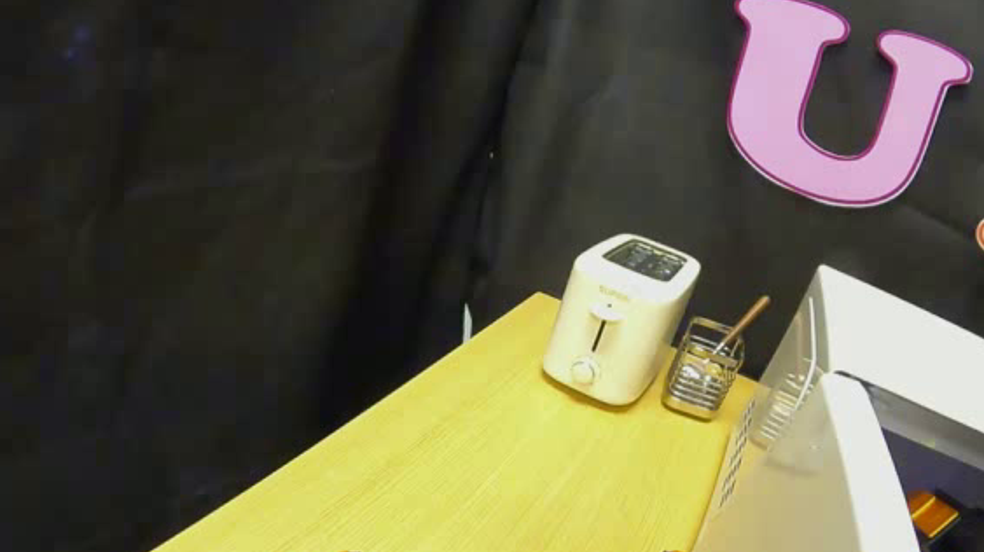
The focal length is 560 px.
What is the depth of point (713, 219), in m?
0.740
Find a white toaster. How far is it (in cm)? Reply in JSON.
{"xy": [628, 289], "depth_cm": 51.4}
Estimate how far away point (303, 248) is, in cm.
55.2
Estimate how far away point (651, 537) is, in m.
0.420
